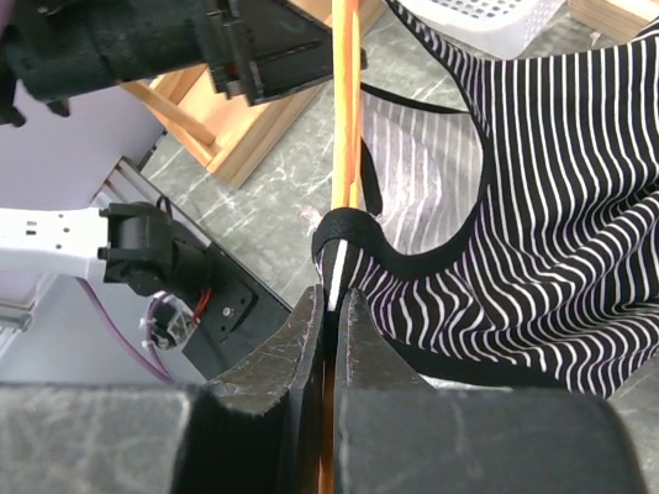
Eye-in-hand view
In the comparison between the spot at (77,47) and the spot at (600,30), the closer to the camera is the spot at (77,47).
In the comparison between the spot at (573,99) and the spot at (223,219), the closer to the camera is the spot at (573,99).
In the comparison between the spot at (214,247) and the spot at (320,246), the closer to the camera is the spot at (320,246).
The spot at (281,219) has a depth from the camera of 0.60 m.
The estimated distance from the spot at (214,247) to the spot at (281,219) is 0.10 m.
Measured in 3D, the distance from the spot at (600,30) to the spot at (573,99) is 0.18 m.
